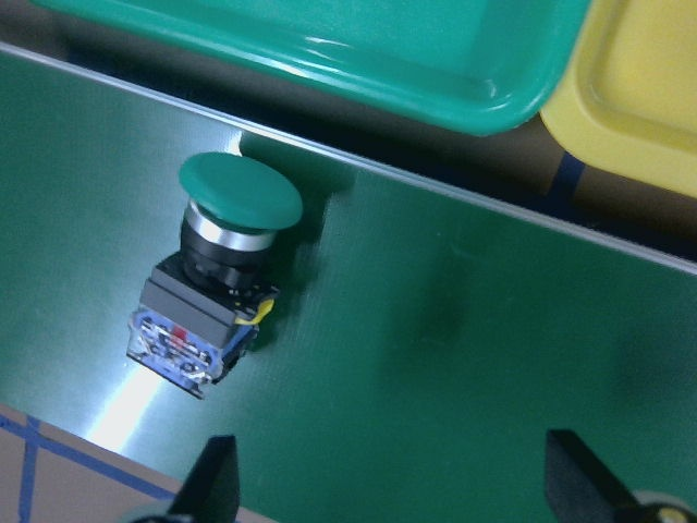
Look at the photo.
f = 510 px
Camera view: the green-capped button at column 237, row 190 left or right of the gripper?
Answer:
Going by the photo, left.
